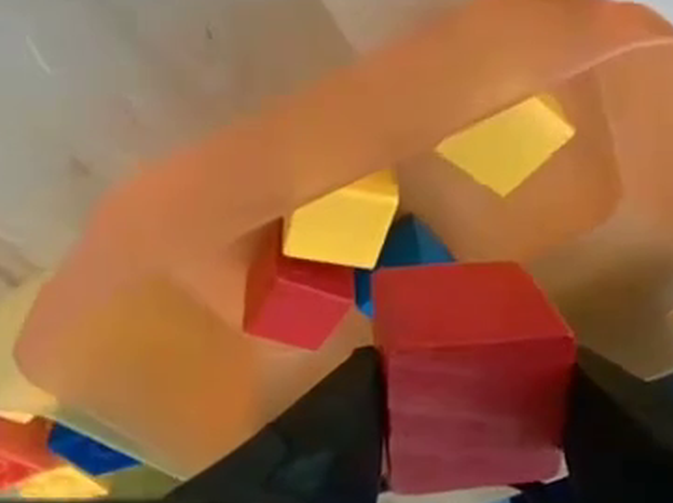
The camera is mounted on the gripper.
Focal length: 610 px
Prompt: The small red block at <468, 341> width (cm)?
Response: I'd put it at 3.1 cm.

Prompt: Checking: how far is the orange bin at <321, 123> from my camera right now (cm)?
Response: About 16.9 cm.

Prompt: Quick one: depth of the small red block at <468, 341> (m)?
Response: Maybe 0.093 m.

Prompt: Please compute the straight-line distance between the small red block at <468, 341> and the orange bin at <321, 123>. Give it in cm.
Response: Straight line: 9.9 cm.

